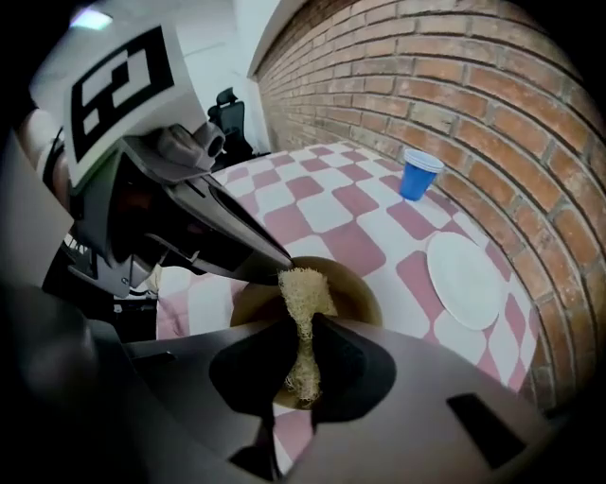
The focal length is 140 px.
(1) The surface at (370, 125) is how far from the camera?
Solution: I'd say 14.4 inches.
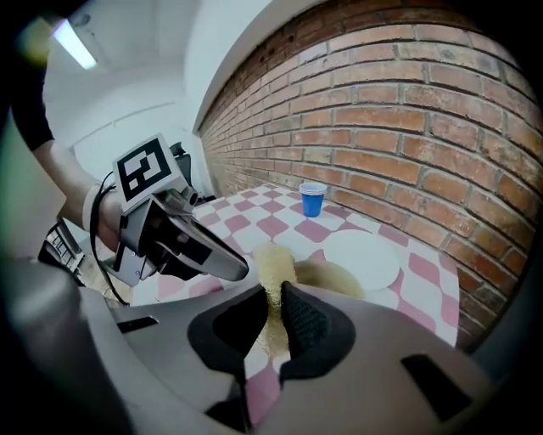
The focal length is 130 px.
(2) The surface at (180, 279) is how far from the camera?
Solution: I'd say 8.5 inches.
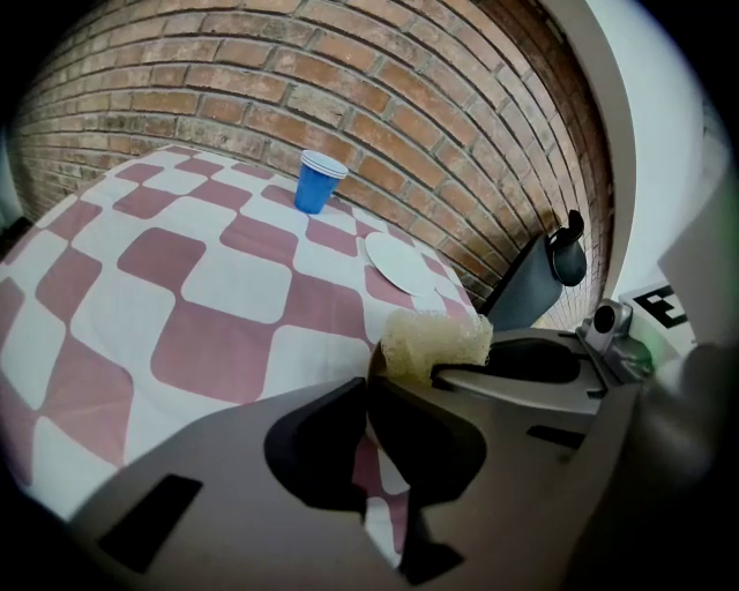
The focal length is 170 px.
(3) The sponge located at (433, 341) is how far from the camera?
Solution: I'd say 3.8 inches.
